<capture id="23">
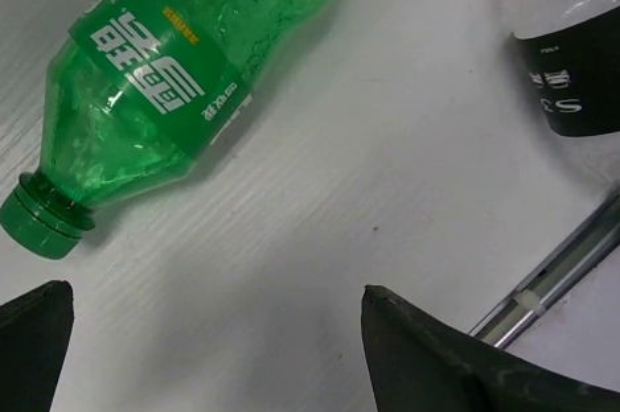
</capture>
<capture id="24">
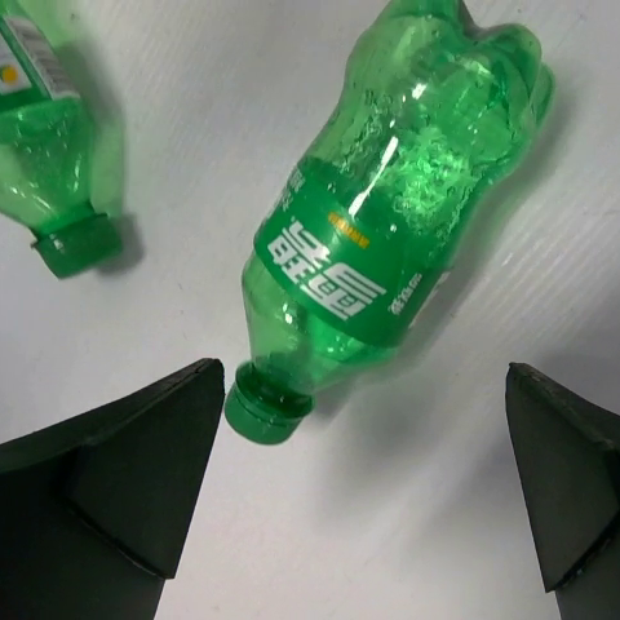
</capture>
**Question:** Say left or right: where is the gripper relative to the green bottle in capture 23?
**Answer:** Right

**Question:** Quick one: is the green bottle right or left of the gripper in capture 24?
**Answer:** Right

